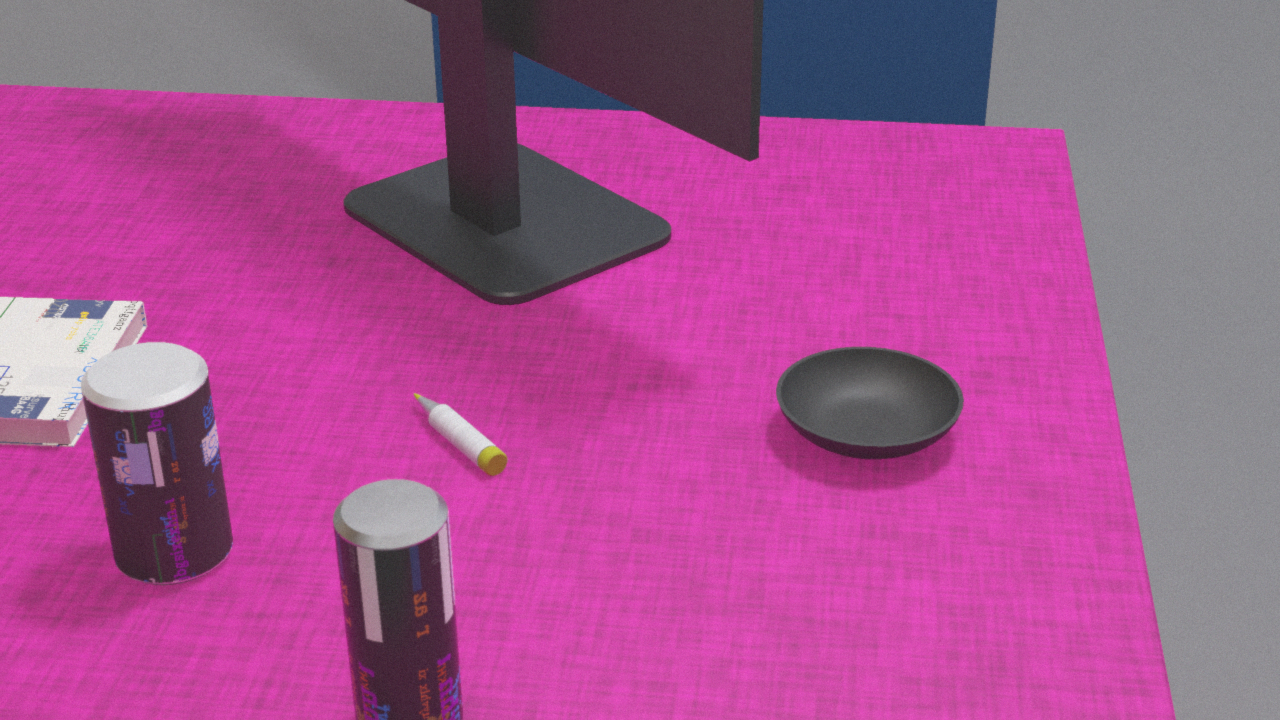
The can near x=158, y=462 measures 0.065 m across.
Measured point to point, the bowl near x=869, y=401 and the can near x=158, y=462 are 0.446 m apart.
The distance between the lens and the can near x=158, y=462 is 0.972 m.
